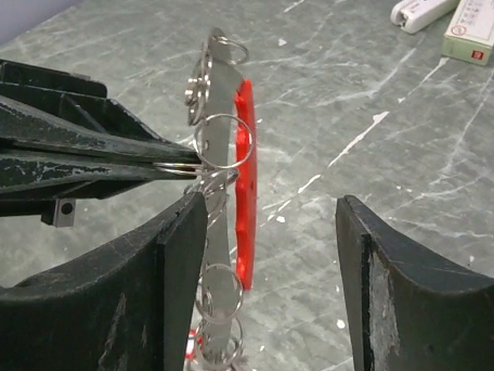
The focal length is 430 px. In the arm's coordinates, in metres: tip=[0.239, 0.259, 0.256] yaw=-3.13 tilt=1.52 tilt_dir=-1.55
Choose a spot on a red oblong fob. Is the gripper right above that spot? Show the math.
Red oblong fob: pixel (247, 184)
Spot straight below the gripper: (317, 348)
Gap right in the image ≈ -0.019 m
Gap up in the image ≈ 0.026 m
Image right, in the arm's axes = (cos(yaw), sin(yaw)) = (cos(-3.13), sin(-3.13)) = (-1.000, -0.012)
Image up, in the arm's axes = (-sin(yaw), cos(yaw)) = (0.012, -1.000)
Move = gap right × image right + gap up × image up = -0.019 × (-1.000, -0.012) + 0.026 × (0.012, -1.000) = (0.019, -0.026) m
Goal = tip + move = (0.239, 0.259) + (0.019, -0.026) = (0.258, 0.233) m
Distance to move = √(0.019² + (-0.026)²) = 0.032 m
Lined up (within 0.02 m)? 0.032 ≥ 0.02, so no
